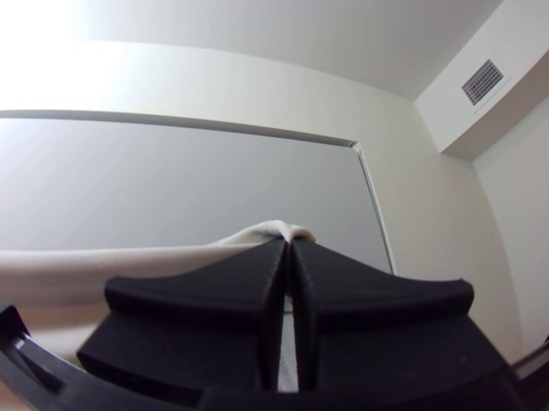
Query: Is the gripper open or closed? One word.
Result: Closed
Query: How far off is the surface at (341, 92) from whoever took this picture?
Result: 1.080 m
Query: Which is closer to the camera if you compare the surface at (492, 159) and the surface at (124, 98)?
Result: The surface at (124, 98)
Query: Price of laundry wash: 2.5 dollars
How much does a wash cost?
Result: A wash costs 2.5 dollars.
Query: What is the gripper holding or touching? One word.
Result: Fabric
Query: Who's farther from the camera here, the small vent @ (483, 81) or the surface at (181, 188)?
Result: The small vent @ (483, 81)
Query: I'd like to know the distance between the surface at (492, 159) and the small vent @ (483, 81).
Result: 0.523 m
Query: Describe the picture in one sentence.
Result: A black gripper with pale fabric at its fingertips is seen in front of a white wall with a large grey panel, with the ceiling and an air vent above.
